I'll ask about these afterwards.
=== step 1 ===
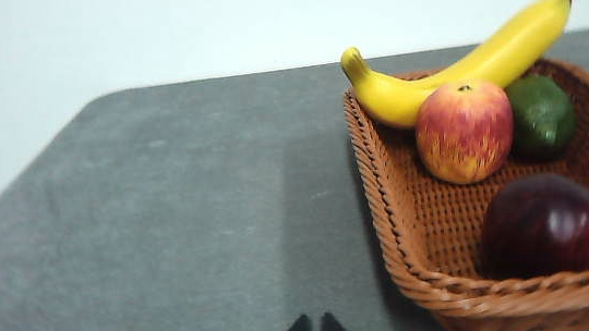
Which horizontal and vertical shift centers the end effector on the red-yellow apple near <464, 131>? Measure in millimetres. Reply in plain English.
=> I'd say 100 millimetres to the right and 2 millimetres up.
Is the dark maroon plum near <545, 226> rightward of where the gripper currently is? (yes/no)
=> yes
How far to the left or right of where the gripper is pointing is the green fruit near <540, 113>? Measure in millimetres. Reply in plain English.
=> From here, 162 millimetres to the right.
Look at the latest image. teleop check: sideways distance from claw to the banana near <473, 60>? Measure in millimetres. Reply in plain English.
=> 126 millimetres to the right, more or less.
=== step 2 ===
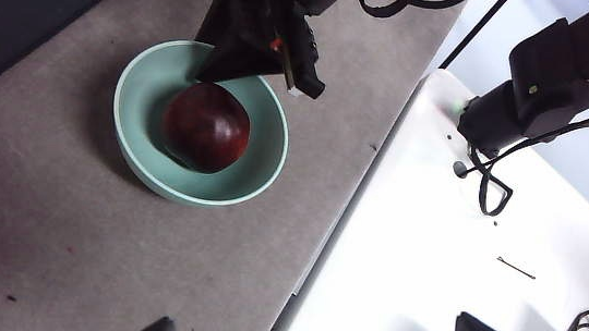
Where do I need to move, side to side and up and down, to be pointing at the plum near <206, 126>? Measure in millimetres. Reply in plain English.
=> About 75 millimetres to the left and 7 millimetres up.
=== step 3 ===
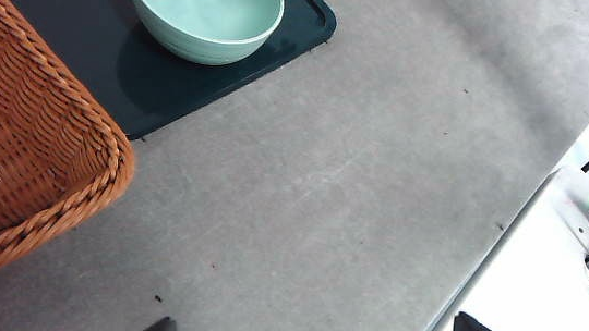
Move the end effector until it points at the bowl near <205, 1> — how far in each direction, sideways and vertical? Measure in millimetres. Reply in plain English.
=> The offset is 101 millimetres to the left and 90 millimetres up.
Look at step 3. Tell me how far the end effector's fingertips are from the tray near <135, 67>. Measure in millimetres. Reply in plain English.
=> Roughly 340 millimetres.
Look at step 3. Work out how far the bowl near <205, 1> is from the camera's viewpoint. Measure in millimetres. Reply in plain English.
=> It's about 446 millimetres away.
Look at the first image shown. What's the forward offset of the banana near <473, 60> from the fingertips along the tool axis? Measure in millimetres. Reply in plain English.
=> Estimated 319 millimetres.
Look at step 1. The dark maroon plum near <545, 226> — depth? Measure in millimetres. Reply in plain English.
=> That's 245 millimetres.
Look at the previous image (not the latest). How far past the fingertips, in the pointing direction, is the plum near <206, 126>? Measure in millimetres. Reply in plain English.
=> 228 millimetres more.
